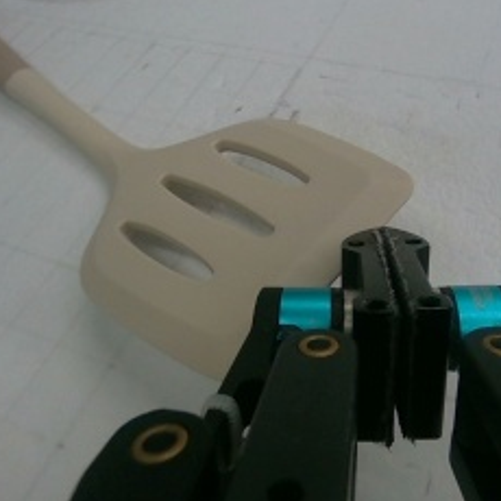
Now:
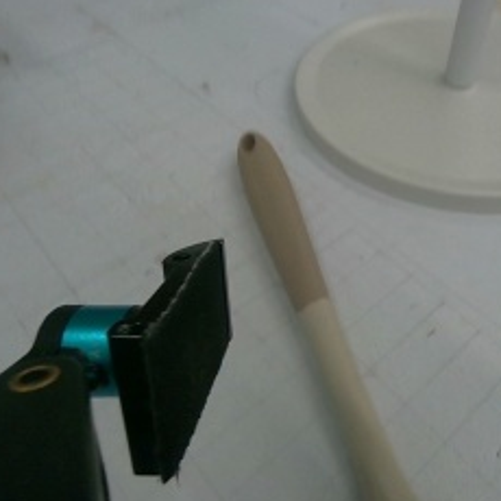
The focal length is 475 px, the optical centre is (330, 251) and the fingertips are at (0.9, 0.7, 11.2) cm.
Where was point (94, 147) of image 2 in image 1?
out of view
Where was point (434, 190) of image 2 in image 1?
out of view
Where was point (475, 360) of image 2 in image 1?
[187, 67]
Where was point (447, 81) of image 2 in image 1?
out of view
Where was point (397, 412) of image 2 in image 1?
[125, 122]
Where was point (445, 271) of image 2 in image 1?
[152, 24]
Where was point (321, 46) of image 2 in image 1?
out of view
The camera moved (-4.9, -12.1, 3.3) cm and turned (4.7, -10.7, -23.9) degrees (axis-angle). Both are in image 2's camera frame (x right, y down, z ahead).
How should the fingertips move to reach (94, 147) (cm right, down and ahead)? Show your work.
In image 1: out of view, so can't triangulate
Depth by eye ≈ 27.5 cm
Right of the camera = (x - centre x) * depth / focal length = (94 - 330) * 27.5 / 475 = -13.7 cm
Down from the camera = (y - centre y) * depth / focal length = (147 - 251) * 27.5 / 475 = -6.0 cm
From the fingertips = (right, down, depth) - fingertips = (-13.7, -6.0, 27.5) - (0.9, 0.7, 11.2) = (-14.6, -6.7, 16.3) cm
If I closed now, would that point be between the fingertips? no
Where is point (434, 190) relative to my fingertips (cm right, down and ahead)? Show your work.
In image 1: out of view, so can't triangulate
Depth by eye ≈ 24.2 cm
Right of the camera = (x - centre x) * depth / focal length = (434 - 330) * 24.2 / 475 = 5.3 cm
Down from the camera = (y - centre y) * depth / focal length = (190 - 251) * 24.2 / 475 = -3.1 cm
From the fingertips = (right, down, depth) - fingertips = (5.3, -3.1, 24.2) - (0.9, 0.7, 11.2) = (4.4, -3.8, 13.0) cm
If I closed now, would that point be between the fingertips? no
